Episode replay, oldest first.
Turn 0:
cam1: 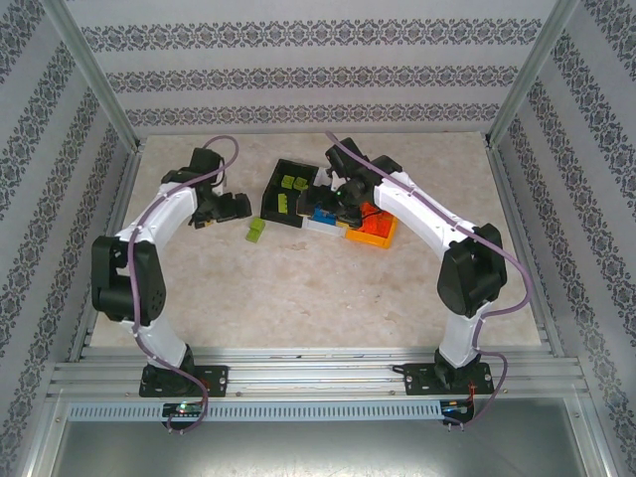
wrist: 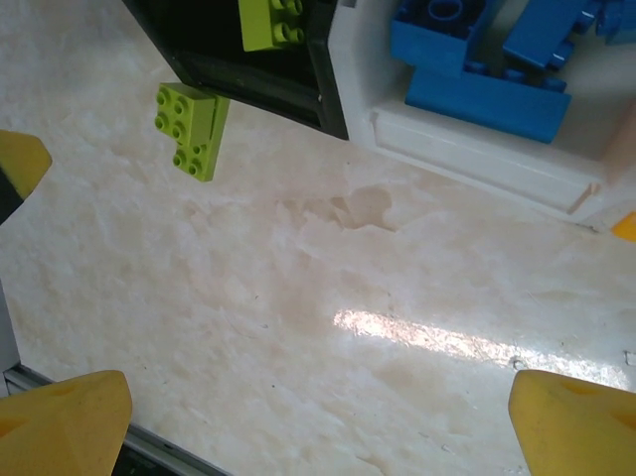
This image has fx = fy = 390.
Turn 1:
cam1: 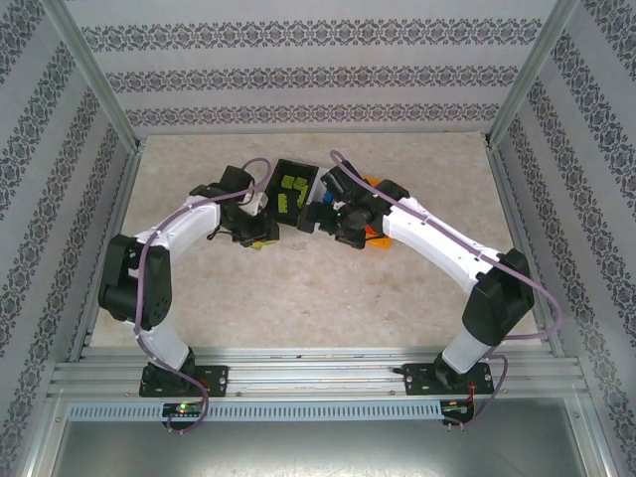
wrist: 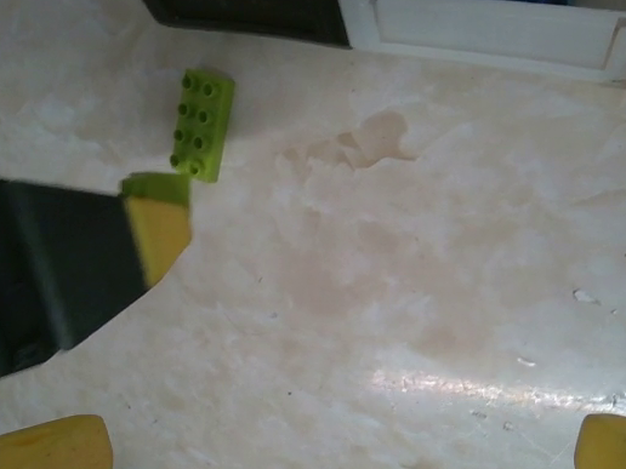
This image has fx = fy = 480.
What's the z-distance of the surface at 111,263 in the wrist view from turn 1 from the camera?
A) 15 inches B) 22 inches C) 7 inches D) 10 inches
C
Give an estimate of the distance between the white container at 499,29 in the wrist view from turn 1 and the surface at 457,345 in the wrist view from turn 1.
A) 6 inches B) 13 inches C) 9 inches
A
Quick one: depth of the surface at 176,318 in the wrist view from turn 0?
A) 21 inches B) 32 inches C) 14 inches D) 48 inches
C
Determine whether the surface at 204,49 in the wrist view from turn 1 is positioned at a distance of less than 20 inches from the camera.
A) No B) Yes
B
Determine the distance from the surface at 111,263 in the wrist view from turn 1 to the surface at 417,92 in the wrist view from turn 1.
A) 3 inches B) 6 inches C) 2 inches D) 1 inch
B
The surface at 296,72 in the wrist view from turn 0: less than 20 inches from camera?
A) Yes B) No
A
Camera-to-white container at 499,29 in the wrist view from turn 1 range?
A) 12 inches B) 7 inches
B
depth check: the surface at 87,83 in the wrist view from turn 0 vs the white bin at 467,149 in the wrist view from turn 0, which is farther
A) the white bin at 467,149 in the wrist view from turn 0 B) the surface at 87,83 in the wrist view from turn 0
B
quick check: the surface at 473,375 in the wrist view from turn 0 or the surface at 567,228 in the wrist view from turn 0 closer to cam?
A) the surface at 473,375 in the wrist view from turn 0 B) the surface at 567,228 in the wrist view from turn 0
B
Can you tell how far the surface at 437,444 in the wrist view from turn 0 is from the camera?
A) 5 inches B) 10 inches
B
